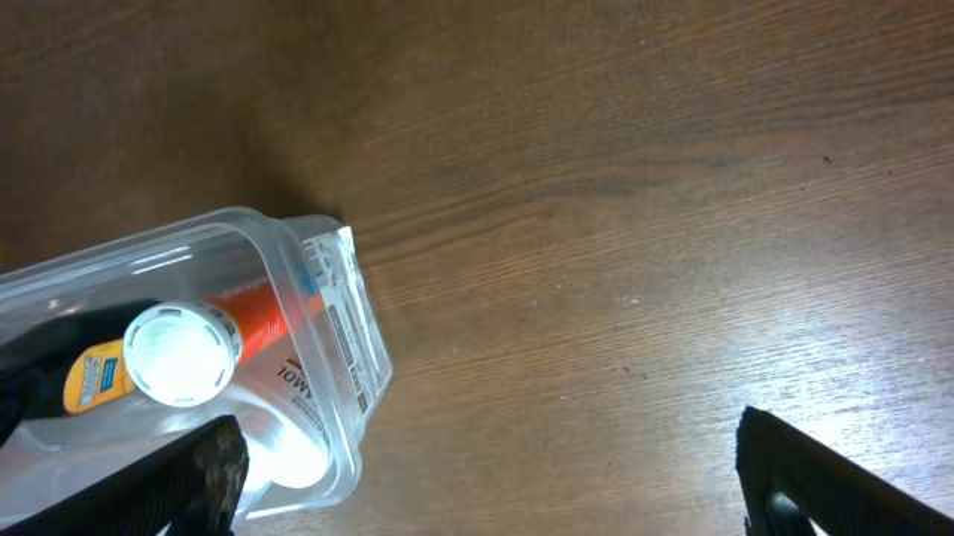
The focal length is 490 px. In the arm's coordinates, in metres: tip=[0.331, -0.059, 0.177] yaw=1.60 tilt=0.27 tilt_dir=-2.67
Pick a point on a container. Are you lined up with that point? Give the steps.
Container: pixel (303, 393)
Spot straight below the gripper: (514, 268)
Gap right in the image ≈ -0.088 m
Gap up in the image ≈ -0.042 m
Image right, in the arm's axes = (cos(yaw), sin(yaw)) = (cos(1.60), sin(1.60)) = (-0.029, 1.000)
Image up, in the arm's axes = (-sin(yaw), cos(yaw)) = (-1.000, -0.029)
Move = gap right * image right + gap up * image up = -0.088 * (-0.029, 1.000) + (-0.042) * (-1.000, -0.029) = (0.045, -0.087) m
Target = tip + move = (0.331, -0.059) + (0.045, -0.087) = (0.376, -0.146) m
Length of the move = sqrt(0.045^2 + (-0.087)^2) = 0.098 m
Lined up (within 0.02 m)? 0.098 >= 0.02, so no
